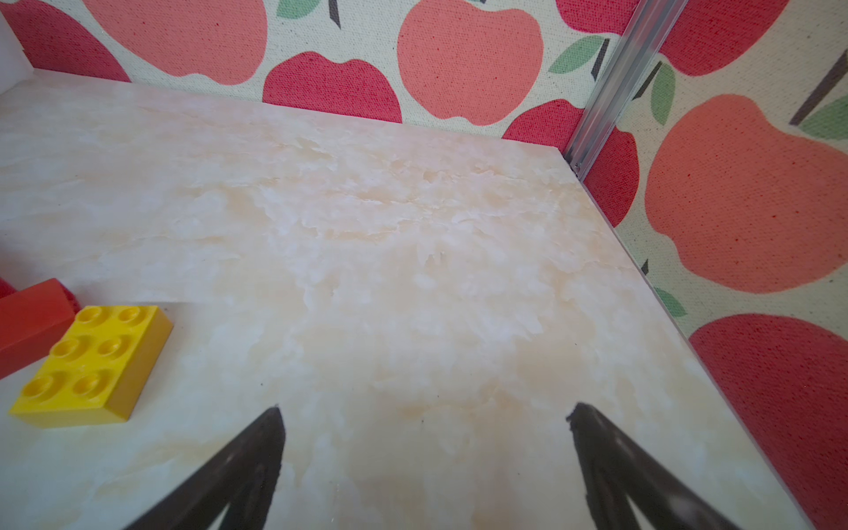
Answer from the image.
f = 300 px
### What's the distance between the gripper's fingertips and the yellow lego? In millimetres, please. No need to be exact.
153 mm

